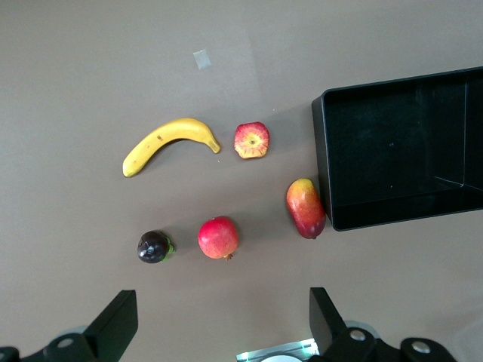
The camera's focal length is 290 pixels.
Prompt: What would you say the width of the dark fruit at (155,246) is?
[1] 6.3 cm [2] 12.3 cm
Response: 1

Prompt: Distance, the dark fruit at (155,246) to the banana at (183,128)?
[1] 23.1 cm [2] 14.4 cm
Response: 1

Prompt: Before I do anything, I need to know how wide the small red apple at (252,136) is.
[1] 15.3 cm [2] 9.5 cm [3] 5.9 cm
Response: 3

